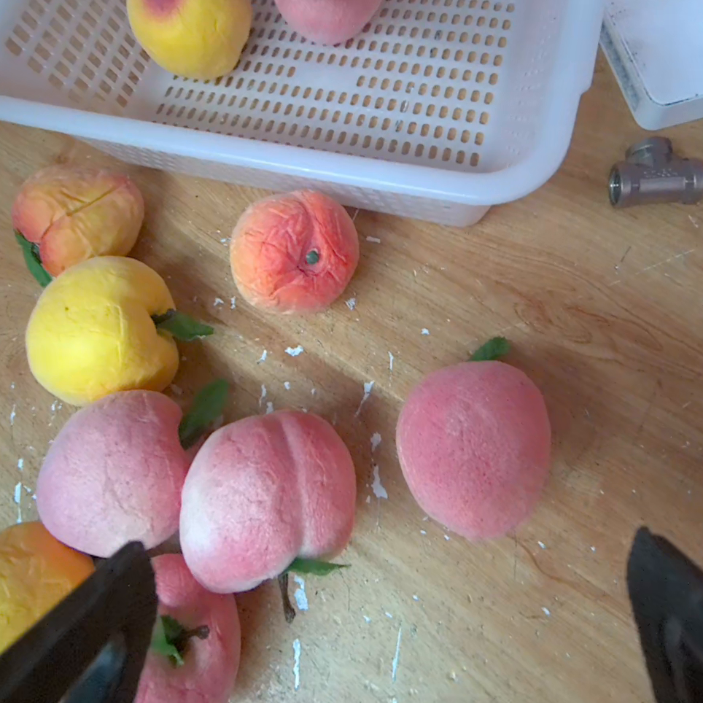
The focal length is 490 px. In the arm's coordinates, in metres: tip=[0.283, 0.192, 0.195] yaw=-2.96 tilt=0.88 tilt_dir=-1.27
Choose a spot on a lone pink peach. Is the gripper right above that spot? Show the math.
Lone pink peach: at (472, 450)
Going straight down, the gripper lands at: (443, 533)
Error right in the image ≈ 0.016 m
Error up in the image ≈ 0.032 m
Image right, in the arm's axes = (cos(yaw), sin(yaw)) = (cos(-2.96), sin(-2.96)) = (-0.984, -0.181)
Image up, in the arm's axes = (-sin(yaw), cos(yaw)) = (0.181, -0.984)
Move = error right · image right + error up · image up = 0.016 · (-0.984, -0.181) + 0.032 · (0.181, -0.984) = (-0.010, -0.034) m
New position = tip + move = (0.283, 0.192) + (-0.010, -0.034) = (0.273, 0.158) m
Distance to move = √((-0.010)² + (-0.034)²) = 0.035 m
Lined up (within 0.02 m)? 0.035 ≥ 0.02, so no
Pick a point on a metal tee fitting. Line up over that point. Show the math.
Metal tee fitting: at (655, 180)
Going straight down, the gripper lands at: (443, 533)
Error right in the image ≈ 0.130 m
Error up in the image ≈ 0.176 m
Image right, in the arm's axes = (cos(yaw), sin(yaw)) = (cos(-2.96), sin(-2.96)) = (-0.984, -0.181)
Image up, in the arm's axes = (-sin(yaw), cos(yaw)) = (0.181, -0.984)
Move = error right · image right + error up · image up = 0.130 · (-0.984, -0.181) + 0.176 · (0.181, -0.984) = (-0.096, -0.197) m
New position = tip + move = (0.283, 0.192) + (-0.096, -0.197) = (0.187, -0.005) m
Distance to move = √((-0.096)² + (-0.197)²) = 0.219 m
Lined up to begin with (within 0.02 m)? 0.219 ≥ 0.02, so no
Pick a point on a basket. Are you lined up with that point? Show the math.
Basket: at (283, 162)
Going straight down, the gripper lands at: (443, 533)
Error right in the image ≈ -0.064 m
Error up in the image ≈ 0.146 m
Image right, in the arm's axes = (cos(yaw), sin(yaw)) = (cos(-2.96), sin(-2.96)) = (-0.984, -0.181)
Image up, in the arm's axes = (-sin(yaw), cos(yaw)) = (0.181, -0.984)
Move = error right · image right + error up · image up = -0.064 · (-0.984, -0.181) + 0.146 · (0.181, -0.984) = (0.089, -0.132) m
New position = tip + move = (0.283, 0.192) + (0.089, -0.132) = (0.372, 0.060) m
Distance to move = √(0.089² + (-0.132)²) = 0.159 m
Lined up (within 0.02 m)? 0.159 ≥ 0.02, so no
